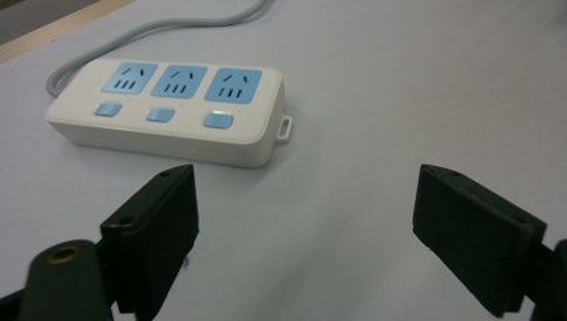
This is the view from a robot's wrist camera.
(1) Express the location of the blue switch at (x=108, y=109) relative to the camera as a 3D vector in centimetres, with the axes being x right, y down, z forward.
Solution: -12.2, -3.6, 20.2
(2) What is the 3D position of the power strip relative to the camera, given as x, y, z in centimetres with axes x right, y down, z forward?
Solution: -5.9, -3.3, 19.3
(3) Provide the 3D position vector of the blue button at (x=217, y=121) in the camera's frame, axes x right, y down, z forward, in centimetres.
Solution: -4.3, -2.6, 18.7
